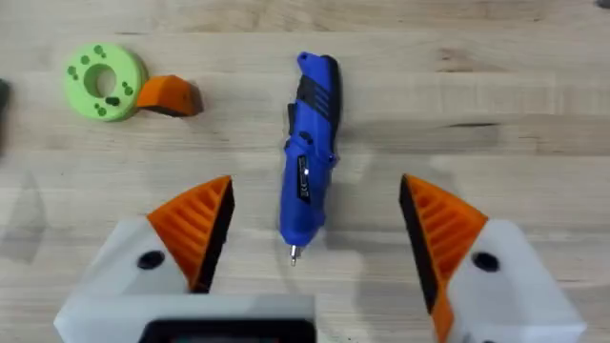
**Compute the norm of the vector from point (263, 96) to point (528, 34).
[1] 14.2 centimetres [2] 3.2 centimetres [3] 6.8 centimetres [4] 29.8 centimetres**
[4] 29.8 centimetres

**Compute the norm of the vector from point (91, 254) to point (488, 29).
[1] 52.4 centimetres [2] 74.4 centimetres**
[1] 52.4 centimetres

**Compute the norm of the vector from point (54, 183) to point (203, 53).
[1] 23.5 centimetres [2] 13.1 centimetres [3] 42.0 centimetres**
[1] 23.5 centimetres

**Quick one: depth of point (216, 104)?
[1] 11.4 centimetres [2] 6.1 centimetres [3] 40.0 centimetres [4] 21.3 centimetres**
[3] 40.0 centimetres

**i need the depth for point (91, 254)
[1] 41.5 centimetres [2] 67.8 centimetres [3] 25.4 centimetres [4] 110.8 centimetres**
[1] 41.5 centimetres

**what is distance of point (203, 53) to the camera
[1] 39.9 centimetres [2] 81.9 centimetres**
[1] 39.9 centimetres

